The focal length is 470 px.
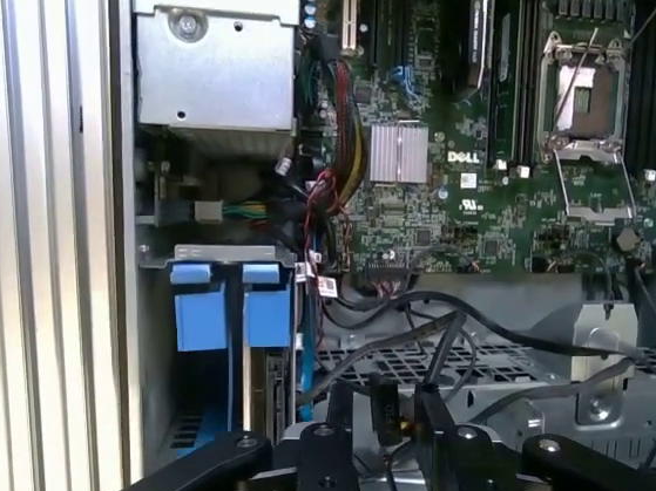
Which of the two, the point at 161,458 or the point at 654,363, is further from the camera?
the point at 654,363

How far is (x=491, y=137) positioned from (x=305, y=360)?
220 millimetres

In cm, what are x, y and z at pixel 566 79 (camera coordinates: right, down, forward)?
(19.0, -13.3, 36.4)

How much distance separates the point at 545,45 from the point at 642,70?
91mm

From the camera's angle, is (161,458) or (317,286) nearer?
(161,458)

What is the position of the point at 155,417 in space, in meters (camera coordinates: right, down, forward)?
(-0.088, 0.089, 0.238)

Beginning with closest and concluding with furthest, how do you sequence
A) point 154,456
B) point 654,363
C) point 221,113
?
point 221,113 < point 154,456 < point 654,363

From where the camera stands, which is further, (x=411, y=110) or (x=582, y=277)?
(x=582, y=277)

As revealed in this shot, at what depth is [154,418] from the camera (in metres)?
0.23

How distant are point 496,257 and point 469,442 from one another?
290 mm

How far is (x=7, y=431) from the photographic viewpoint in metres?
0.34

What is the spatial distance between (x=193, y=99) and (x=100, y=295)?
0.21 meters

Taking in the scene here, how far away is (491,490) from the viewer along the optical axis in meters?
0.08

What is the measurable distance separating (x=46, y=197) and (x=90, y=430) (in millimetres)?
176

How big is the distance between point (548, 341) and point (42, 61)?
0.40 m

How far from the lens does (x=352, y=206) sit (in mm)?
350

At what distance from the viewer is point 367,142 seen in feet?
1.13

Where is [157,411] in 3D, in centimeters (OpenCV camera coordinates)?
(-8.9, 8.8, 24.4)

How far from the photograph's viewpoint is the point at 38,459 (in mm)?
344

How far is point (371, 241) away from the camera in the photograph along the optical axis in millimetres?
355

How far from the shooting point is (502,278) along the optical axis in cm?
38.8

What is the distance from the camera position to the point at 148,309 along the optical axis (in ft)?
0.70

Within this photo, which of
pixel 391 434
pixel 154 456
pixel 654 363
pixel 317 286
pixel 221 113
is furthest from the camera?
pixel 654 363
